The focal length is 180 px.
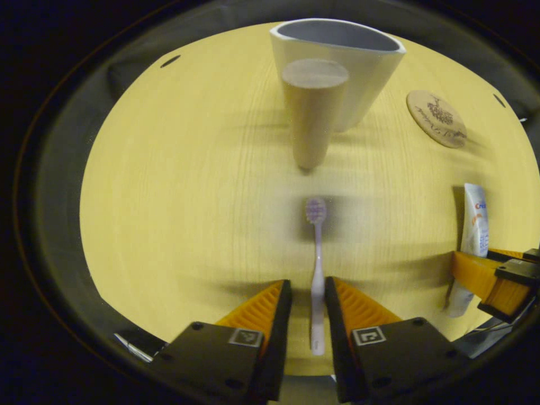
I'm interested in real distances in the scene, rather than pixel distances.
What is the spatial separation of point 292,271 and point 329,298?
3.2 cm

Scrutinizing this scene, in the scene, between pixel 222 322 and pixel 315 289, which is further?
pixel 315 289

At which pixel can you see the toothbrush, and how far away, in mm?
(316, 264), 105 mm

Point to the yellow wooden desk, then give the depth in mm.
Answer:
(178,185), 133 mm

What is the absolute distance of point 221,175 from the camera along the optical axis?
0.411ft

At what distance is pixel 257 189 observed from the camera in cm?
11.9

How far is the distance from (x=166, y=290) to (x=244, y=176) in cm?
13.9

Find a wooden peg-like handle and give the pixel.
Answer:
(313, 112)

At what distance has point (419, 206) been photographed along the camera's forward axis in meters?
0.094

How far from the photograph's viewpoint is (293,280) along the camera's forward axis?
108 mm

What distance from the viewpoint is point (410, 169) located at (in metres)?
0.098

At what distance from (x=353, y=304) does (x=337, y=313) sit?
1.2 centimetres

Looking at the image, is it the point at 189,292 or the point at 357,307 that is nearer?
the point at 357,307

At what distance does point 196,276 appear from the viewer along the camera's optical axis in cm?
12.2

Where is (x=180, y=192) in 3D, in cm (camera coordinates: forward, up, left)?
(13.1, 0.9, 7.3)

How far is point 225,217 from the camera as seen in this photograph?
121 mm

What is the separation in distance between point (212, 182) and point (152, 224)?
0.249ft

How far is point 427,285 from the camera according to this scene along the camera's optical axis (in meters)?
0.085

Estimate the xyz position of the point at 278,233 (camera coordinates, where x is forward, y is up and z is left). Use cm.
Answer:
(11.3, -2.3, -0.5)

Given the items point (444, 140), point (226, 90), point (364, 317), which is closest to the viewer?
point (364, 317)

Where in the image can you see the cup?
(342, 73)
